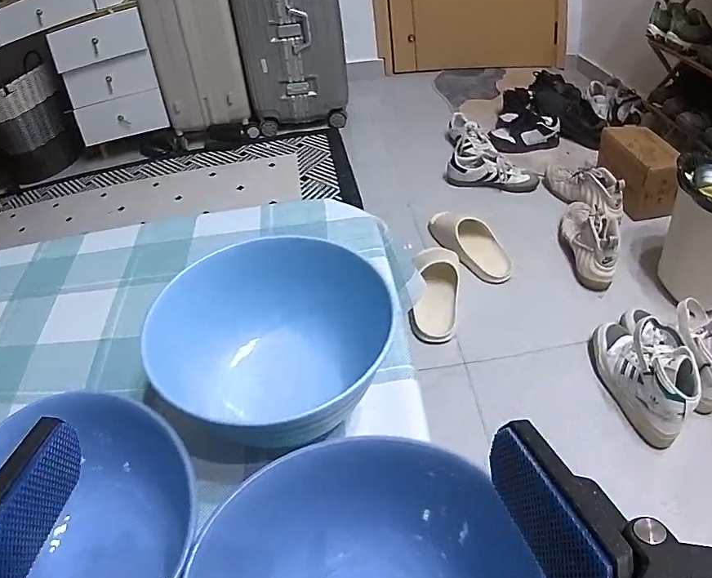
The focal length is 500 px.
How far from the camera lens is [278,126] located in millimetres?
1917

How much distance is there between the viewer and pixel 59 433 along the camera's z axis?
0.300 feet

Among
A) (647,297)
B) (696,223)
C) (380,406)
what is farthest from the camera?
(647,297)

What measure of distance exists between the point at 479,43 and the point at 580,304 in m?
1.774

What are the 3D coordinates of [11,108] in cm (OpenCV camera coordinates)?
(-140.6, -75.8, 161.5)

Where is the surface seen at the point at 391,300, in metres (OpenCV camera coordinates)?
(0.026, 0.009, 0.363)

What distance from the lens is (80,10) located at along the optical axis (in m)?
1.470

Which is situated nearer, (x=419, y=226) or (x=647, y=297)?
(x=647, y=297)

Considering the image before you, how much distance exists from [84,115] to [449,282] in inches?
62.90

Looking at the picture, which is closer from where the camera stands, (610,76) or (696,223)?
(696,223)

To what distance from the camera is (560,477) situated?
86 mm

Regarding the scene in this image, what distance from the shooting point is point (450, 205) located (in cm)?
149.0

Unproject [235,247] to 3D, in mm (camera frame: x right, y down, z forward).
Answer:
(-101, -35, 415)

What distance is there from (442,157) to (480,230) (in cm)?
49.9

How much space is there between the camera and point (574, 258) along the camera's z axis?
127.9 cm

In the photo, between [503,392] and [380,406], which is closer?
[380,406]

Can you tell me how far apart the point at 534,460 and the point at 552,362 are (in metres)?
1.034

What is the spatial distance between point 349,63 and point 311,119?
2.031 feet

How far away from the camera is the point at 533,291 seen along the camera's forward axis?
119.8cm

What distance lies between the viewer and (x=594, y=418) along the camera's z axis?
36.43 inches

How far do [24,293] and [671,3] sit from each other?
6.354ft

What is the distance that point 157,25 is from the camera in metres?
1.560

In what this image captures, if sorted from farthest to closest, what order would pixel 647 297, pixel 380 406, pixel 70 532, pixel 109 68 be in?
pixel 109 68
pixel 647 297
pixel 380 406
pixel 70 532
